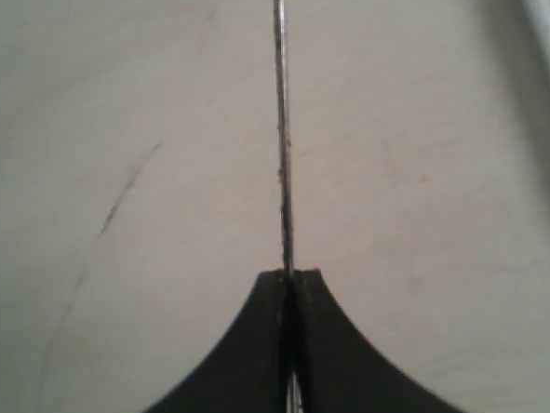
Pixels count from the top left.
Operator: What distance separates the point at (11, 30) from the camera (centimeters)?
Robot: The depth is 23.9 cm.
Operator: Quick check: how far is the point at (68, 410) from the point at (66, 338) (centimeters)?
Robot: Roughly 4.7 cm.
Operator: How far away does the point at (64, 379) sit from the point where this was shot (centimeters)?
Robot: Somewhere near 27.8 cm.
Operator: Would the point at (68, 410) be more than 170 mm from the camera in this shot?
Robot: yes
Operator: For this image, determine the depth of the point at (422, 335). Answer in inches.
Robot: 8.2 in or so.
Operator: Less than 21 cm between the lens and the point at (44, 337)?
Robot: no
